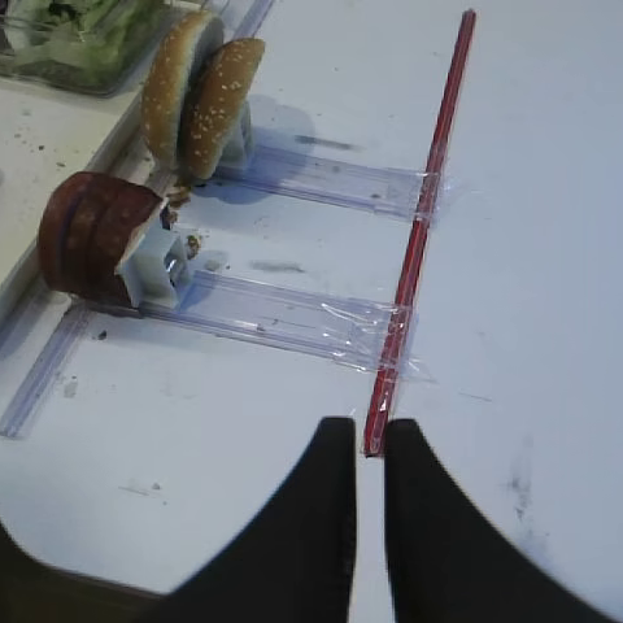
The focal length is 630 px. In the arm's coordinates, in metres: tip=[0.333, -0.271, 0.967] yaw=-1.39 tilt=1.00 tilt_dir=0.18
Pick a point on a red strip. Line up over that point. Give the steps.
Red strip: at (419, 221)
Where the gripper would land: (358, 620)
Gap right in the picture ≈ 0.033 m
Gap up in the picture ≈ 0.220 m
Picture right, in the arm's axes = (cos(yaw), sin(yaw)) = (cos(-1.39), sin(-1.39)) = (0.180, -0.984)
Picture up, in the arm's axes = (-sin(yaw), cos(yaw)) = (0.984, 0.180)
Move = gap right × picture right + gap up × picture up = 0.033 × (0.180, -0.984) + 0.220 × (0.984, 0.180) = (0.222, 0.007) m
Target = tip + move = (0.333, -0.271) + (0.222, 0.007) = (0.555, -0.264) m
Distance to move = √(0.222² + 0.007²) = 0.222 m
Lined up already (within 0.02 m)? 0.222 ≥ 0.02, so no
